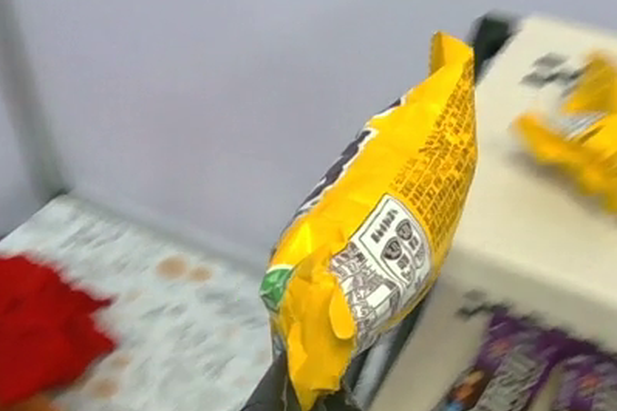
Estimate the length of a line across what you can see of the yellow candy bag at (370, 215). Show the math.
True span ~ 3.2 cm
Opposite edges: (323, 178), (438, 269)
Apparent span = sqrt((438 - 323)**2 + (269 - 178)**2) = 147 px
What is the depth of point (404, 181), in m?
0.142
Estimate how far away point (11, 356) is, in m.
0.681
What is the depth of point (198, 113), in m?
0.781
